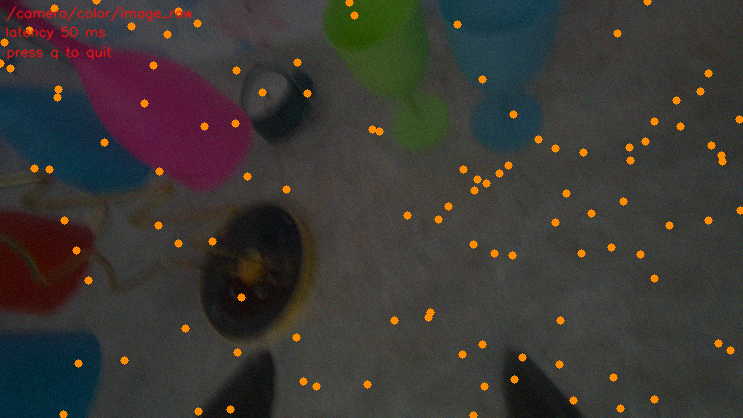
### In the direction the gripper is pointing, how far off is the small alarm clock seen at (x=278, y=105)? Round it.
Approximately 14 inches.

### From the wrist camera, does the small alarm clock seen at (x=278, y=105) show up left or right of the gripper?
Should be left.

